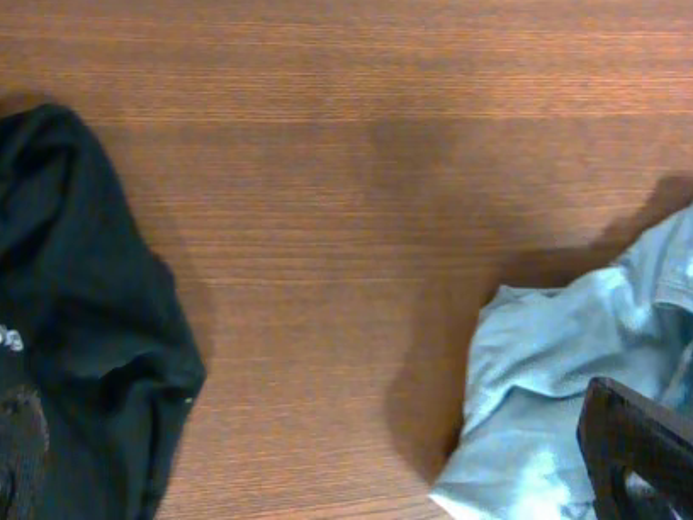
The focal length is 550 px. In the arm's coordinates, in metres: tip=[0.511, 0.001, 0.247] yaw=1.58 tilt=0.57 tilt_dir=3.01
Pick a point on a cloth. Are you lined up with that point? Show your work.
Cloth: pixel (668, 323)
Where the gripper would land: (278, 310)
Offset right in the picture ≈ 0.234 m
Offset up in the picture ≈ -0.004 m
Picture right, in the arm's axes = (cos(yaw), sin(yaw)) = (cos(1.58), sin(1.58)) = (-0.009, 1.000)
Picture up, in the arm's axes = (-sin(yaw), cos(yaw)) = (-1.000, -0.009)
Move = offset right · picture right + offset up · picture up = 0.234 · (-0.009, 1.000) + (-0.004) · (-1.000, -0.009) = (0.002, 0.234) m
New position = tip + move = (0.511, 0.001) + (0.002, 0.234) = (0.513, 0.235) m
Distance to move = √(0.002² + 0.234²) = 0.234 m
Lined up (within 0.02 m)? 0.234 ≥ 0.02, so no
